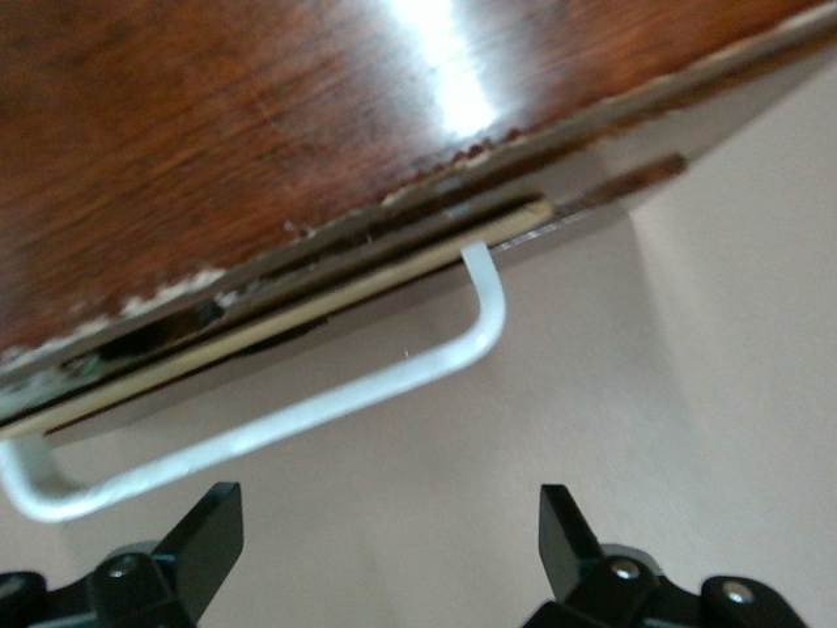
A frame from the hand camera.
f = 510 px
[request] How far away from the fingertips is the handle (millimeters)? Answer in a sentence.
[reply] Right now, the handle is 109 millimeters from the gripper tips.
